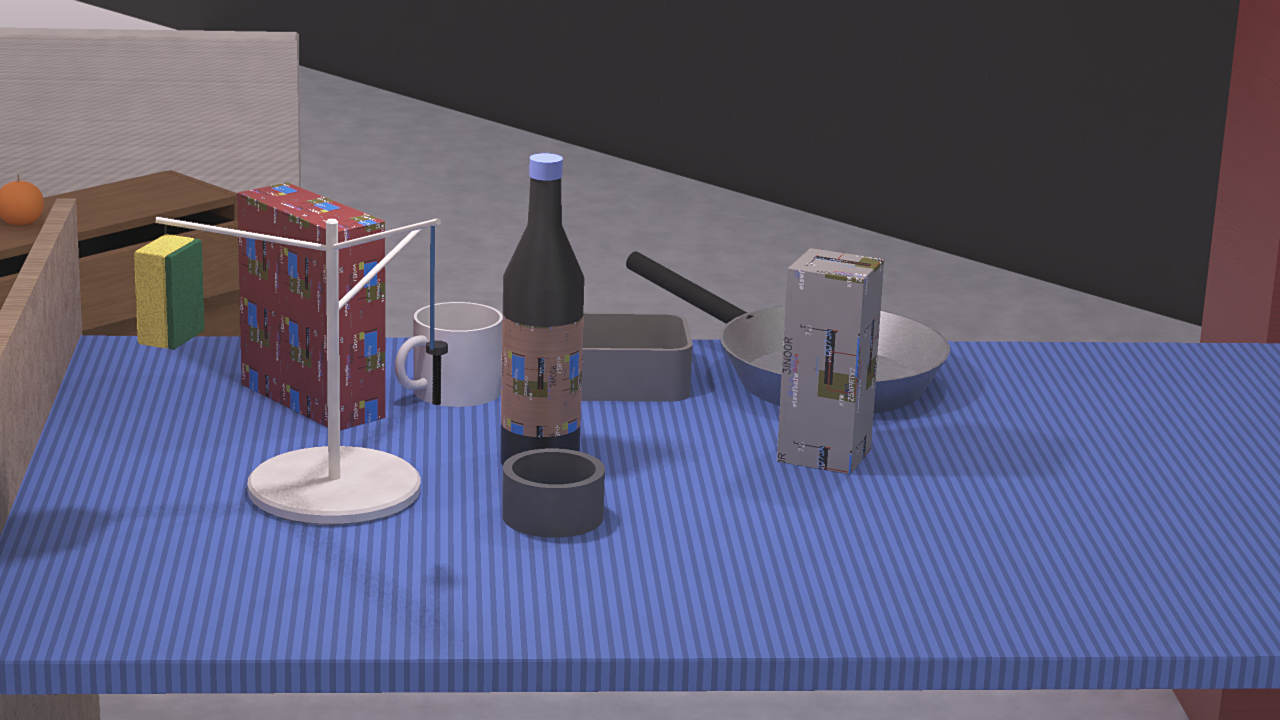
[request] What's the grasp width for the roll of tape at pixel (553,492)?
[reply] approx. 9 cm
[request] For my lab report, what is the width of the box at pixel (829,360)?
[reply] approx. 9 cm
[request] How wide is the sponge at pixel (169,291) where the fingers would close on it?
[reply] approx. 6 cm
[request] Could you work out the distance between the sponge at pixel (169,291) and the box at pixel (829,360)?
[reply] approx. 62 cm
[request] Looking at this picture, how long is the sponge at pixel (169,291)?
[reply] approx. 10 cm
[request] Work out how long the box at pixel (829,360) is.
[reply] approx. 21 cm
